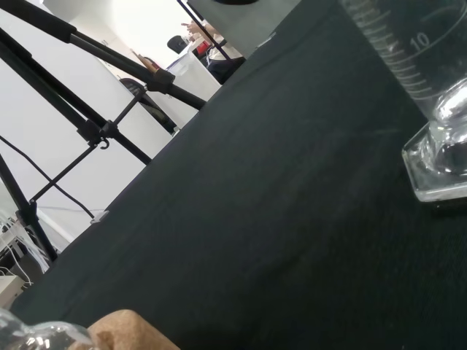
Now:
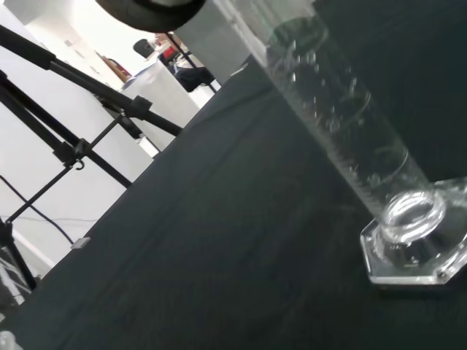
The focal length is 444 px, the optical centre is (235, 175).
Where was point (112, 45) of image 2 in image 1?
[147, 43]
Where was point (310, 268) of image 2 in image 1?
[337, 200]
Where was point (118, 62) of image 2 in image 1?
[153, 60]
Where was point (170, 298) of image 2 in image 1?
[177, 254]
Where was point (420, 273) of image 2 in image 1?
out of view
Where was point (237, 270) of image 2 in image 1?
[251, 216]
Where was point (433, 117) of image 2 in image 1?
out of view
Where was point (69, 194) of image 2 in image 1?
[104, 186]
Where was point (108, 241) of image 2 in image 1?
[125, 211]
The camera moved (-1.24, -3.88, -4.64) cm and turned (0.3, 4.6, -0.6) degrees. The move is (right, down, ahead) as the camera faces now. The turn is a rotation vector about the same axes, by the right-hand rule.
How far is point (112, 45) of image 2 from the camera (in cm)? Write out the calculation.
Same point in image 1: (147, 43)
Lens distortion: small
With the camera's turn undone = (147, 43) rotated by (-0.3, -4.6, 0.6) degrees = (111, 42)
Parallax in y = 42 - 45 = -3 px, too small to triangulate
Depth ≈ 639.5 cm
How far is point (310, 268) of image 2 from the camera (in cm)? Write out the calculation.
Same point in image 1: (337, 200)
Lens distortion: small
With the camera's turn undone = (337, 200) rotated by (-0.3, -4.6, 0.6) degrees = (300, 203)
Parallax in y = 203 - 268 = -65 px
Pixels from centre = 203 - 175 = 28 px
Depth = (focal length · move down - pixels from centre · move ahead) / parallax = (444 · (-3.88) - 28 · (-4.64)) / (-65) = (-1722.72 - (-129.92)) / (-65) = -1592.8 / (-65) = 24.5 cm
